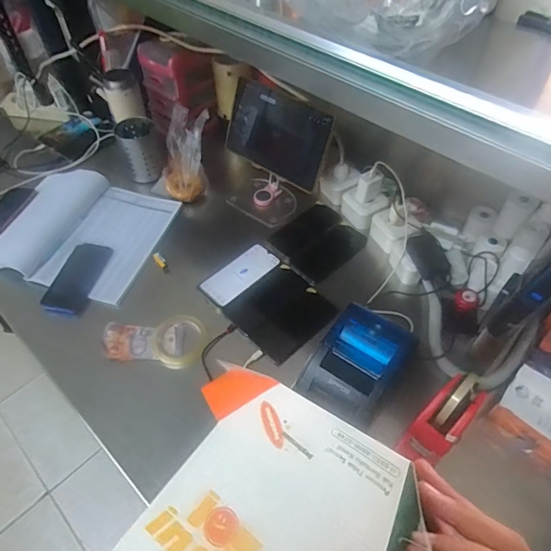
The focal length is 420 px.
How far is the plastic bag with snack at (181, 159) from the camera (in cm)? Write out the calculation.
Edge pixels: (205, 109), (181, 202)
True size parallel to the image plane ≈ 22.5 cm
Size in pixels = √((205 - 181)² + (202 - 109)²) = 96 px
Distance = focal length × true size / size in pixels = 420 × 22.5 / 96 = 98.4 cm
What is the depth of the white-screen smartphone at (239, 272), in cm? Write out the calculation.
Edge pixels: (208, 298), (269, 252)
True size parallel to the image plane ≈ 15.3 cm
Size in pixels = √((269 - 208)² + (298 - 252)²) = 76 px
Distance = focal length × true size / size in pixels = 420 × 15.3 / 76 = 84.6 cm
